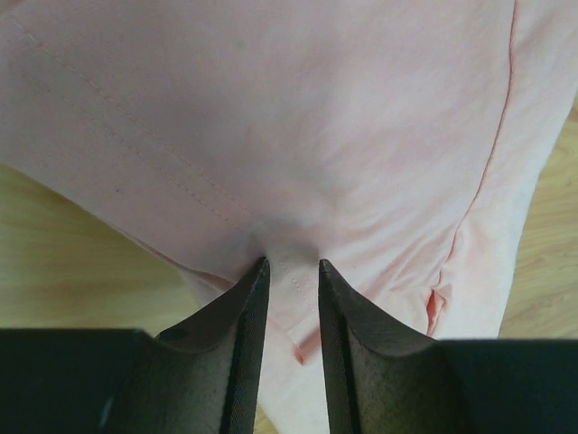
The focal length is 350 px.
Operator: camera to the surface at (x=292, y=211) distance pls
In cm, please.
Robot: The camera is 14.8 cm from the surface at (x=292, y=211).
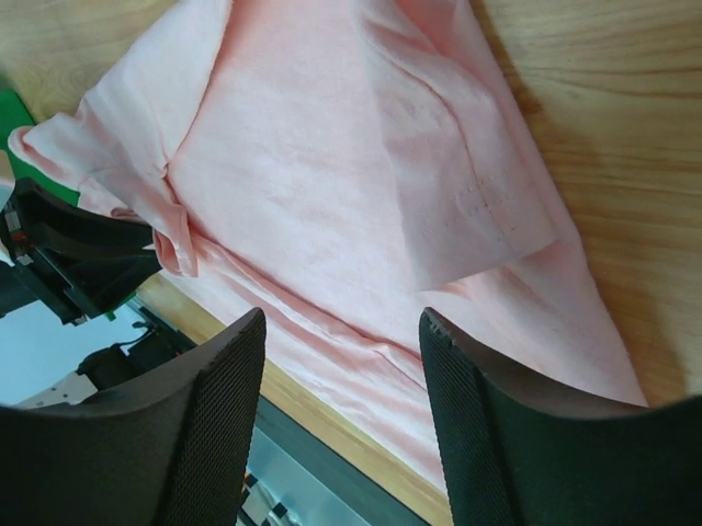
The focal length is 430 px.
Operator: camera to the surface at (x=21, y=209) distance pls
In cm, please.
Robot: The camera is 30.4 cm from the surface at (x=21, y=209).
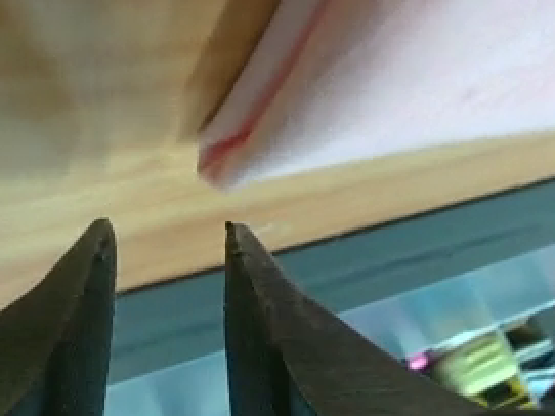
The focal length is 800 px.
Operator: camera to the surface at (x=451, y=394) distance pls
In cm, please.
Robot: The camera is 8.1 cm from the surface at (x=451, y=394).
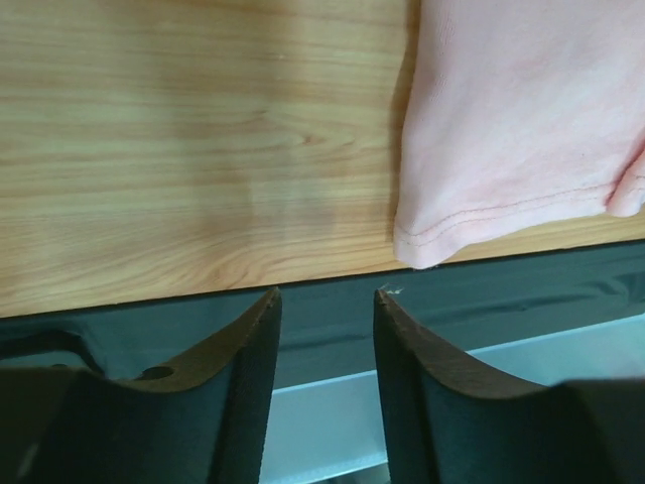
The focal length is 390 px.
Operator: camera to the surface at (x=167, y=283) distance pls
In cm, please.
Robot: The camera is 16.4 cm from the surface at (x=167, y=283).
